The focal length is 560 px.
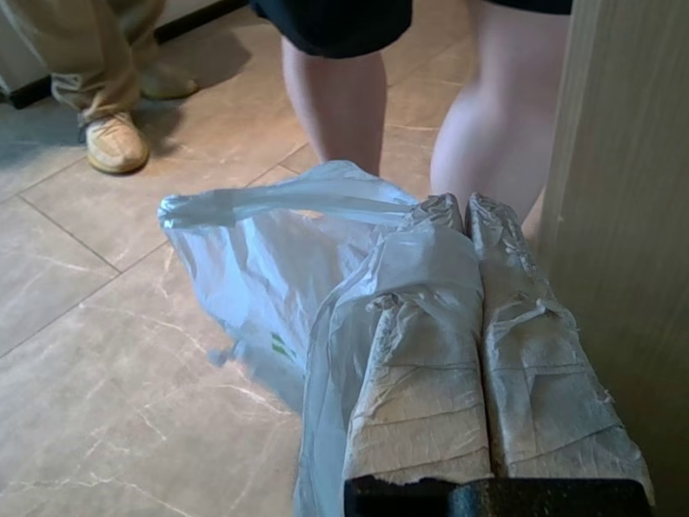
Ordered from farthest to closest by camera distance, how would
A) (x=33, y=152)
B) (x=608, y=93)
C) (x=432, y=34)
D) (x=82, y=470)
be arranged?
(x=432, y=34), (x=33, y=152), (x=82, y=470), (x=608, y=93)

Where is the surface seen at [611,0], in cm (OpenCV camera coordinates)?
(8.8, -8.5, 17.4)

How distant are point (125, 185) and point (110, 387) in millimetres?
543

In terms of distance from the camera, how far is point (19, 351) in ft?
3.342

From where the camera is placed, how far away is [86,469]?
84.7cm

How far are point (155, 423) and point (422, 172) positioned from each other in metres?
0.718

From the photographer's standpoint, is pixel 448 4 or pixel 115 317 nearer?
pixel 115 317

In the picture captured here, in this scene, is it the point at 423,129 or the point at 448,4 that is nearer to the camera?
the point at 423,129

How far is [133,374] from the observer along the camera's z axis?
952mm

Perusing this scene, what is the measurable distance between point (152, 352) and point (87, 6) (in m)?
0.824

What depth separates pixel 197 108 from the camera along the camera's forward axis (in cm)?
153.3

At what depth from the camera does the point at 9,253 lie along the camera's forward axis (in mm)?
1200

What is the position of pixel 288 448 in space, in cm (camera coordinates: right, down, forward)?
(-7.8, 27.0, 82.4)

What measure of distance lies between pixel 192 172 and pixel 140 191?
0.118 m

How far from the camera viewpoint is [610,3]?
0.175 m

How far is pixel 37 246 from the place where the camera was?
3.963ft

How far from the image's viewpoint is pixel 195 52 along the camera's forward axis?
5.800ft

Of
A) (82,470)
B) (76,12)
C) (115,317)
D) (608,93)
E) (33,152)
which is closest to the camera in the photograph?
(608,93)

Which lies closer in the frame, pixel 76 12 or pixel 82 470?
pixel 82 470

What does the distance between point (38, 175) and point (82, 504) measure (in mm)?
856

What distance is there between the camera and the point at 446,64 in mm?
1571

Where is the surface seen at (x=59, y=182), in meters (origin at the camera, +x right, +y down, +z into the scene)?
(-0.640, -0.173, 1.357)

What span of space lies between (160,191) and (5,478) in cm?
63.5
